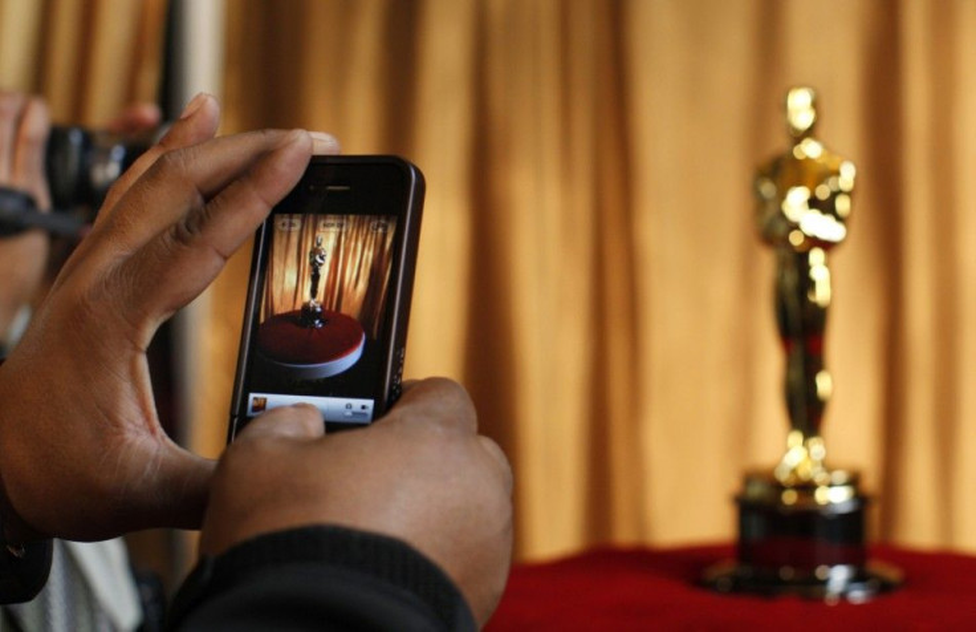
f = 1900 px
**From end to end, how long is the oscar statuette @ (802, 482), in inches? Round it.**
12 inches

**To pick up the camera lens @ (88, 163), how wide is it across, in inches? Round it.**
3 inches

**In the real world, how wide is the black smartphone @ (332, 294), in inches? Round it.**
3 inches

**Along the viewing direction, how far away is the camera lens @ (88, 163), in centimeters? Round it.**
137 centimeters

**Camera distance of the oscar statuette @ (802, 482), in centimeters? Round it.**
118 centimeters

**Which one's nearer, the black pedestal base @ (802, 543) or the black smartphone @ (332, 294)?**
The black smartphone

